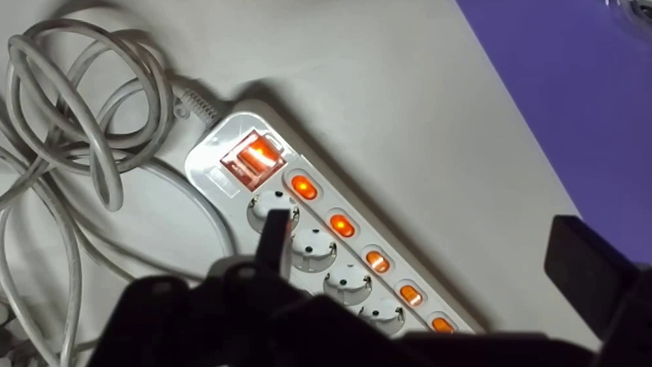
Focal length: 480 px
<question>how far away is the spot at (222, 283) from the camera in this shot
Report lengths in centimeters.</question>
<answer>11.4 cm.</answer>
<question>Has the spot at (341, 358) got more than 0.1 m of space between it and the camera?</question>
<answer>Nope.</answer>
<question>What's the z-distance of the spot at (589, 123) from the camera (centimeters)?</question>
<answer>36.2 cm.</answer>
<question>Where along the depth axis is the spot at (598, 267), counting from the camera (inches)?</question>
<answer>5.1 in.</answer>
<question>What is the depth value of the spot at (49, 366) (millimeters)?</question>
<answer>445 mm.</answer>
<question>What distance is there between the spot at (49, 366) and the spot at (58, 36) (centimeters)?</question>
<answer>29.8 cm.</answer>
